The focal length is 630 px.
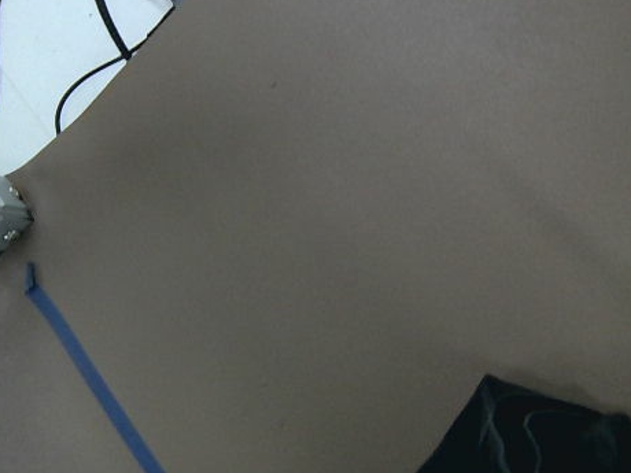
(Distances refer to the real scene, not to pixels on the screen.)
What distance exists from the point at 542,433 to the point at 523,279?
0.215 feet

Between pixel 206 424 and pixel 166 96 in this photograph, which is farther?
pixel 166 96

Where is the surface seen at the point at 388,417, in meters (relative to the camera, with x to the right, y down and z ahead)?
(0.034, 0.084, 0.298)

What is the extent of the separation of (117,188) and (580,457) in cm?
27.1

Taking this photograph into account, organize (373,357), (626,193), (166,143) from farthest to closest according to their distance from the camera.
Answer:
(166,143) > (373,357) > (626,193)

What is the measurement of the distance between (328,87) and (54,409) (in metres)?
0.237

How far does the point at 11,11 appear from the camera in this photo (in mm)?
549

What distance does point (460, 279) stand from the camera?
0.292 meters

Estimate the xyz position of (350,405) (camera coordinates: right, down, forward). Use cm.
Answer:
(1.7, 8.0, 30.5)

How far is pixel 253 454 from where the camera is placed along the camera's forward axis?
12.65 inches

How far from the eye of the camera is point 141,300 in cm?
35.3

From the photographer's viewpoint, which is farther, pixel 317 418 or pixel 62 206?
pixel 62 206

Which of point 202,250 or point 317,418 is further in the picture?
point 202,250

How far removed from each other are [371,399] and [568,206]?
12.7 cm

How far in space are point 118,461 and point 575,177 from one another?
0.275 m

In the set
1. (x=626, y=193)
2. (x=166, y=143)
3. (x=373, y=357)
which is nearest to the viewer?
(x=626, y=193)

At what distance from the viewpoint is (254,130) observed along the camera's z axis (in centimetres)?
33.6

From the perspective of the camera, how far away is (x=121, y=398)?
352 millimetres

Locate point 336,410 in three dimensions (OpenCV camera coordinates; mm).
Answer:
(10, 83, 307)

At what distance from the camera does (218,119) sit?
344 millimetres

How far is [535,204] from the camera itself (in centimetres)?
28.3

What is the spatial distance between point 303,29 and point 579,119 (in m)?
0.147

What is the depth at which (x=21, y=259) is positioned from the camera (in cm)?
38.0
